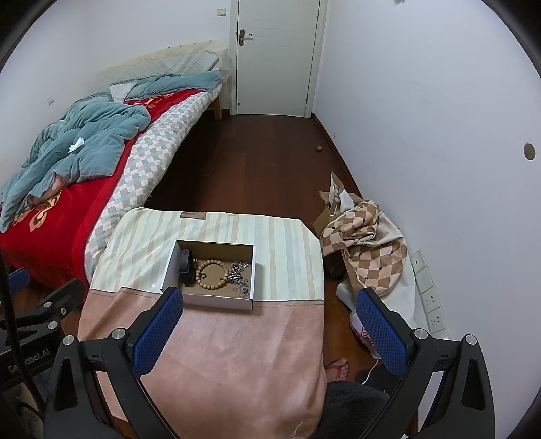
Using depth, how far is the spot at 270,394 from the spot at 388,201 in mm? My estimate is 987 mm.
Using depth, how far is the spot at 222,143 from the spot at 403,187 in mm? My estimate is 1447 mm.
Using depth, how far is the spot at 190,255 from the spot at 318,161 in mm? My estimate is 1405 mm.
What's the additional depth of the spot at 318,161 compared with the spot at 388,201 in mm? 636 mm farther.
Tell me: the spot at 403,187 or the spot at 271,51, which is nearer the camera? I'd say the spot at 403,187.
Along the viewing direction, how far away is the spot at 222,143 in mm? 1665 mm, roughly.
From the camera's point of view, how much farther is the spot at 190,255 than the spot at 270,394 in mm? That's about 132 mm.
